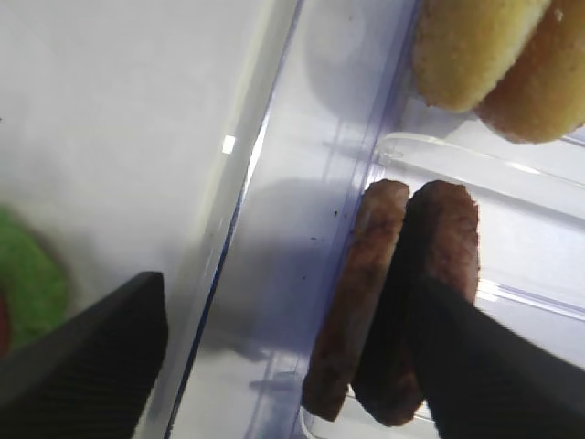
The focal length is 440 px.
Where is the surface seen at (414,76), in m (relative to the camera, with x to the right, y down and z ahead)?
(0.049, -0.053, 0.183)

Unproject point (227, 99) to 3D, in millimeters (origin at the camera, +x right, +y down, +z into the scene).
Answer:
(-34, -53, 224)

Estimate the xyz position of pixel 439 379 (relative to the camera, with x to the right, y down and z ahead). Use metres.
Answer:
(0.033, 0.040, 0.103)

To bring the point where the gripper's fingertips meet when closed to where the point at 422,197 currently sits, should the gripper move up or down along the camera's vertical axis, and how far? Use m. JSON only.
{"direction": "up", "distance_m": 0.028}

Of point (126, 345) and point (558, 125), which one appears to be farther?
point (558, 125)

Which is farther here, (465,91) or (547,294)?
(547,294)

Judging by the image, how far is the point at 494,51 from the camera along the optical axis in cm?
14.3

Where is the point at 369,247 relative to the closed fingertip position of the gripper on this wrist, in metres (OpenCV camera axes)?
(0.024, -0.012, 0.016)

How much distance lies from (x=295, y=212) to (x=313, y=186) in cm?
1.6

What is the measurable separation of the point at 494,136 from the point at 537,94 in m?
0.078

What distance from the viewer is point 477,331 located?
0.090 meters

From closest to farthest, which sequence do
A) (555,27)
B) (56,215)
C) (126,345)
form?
(126,345)
(555,27)
(56,215)

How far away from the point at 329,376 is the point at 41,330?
0.139 meters

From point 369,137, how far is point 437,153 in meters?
0.036

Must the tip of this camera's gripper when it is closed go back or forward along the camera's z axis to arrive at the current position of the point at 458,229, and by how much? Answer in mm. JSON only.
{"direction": "forward", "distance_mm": 18}

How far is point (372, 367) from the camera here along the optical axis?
147 mm

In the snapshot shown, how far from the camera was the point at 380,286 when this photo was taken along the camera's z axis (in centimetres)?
13.7

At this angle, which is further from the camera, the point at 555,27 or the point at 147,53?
the point at 147,53

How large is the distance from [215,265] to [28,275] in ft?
0.266

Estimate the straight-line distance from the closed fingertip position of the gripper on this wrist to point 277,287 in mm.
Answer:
104

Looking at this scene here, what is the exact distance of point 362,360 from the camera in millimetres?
152

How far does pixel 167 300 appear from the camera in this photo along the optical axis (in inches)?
8.68

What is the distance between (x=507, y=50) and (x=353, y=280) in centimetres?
8.7

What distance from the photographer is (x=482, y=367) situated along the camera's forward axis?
84 mm

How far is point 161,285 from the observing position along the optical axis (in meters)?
0.116

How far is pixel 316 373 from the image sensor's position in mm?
137

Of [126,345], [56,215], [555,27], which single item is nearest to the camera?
[126,345]
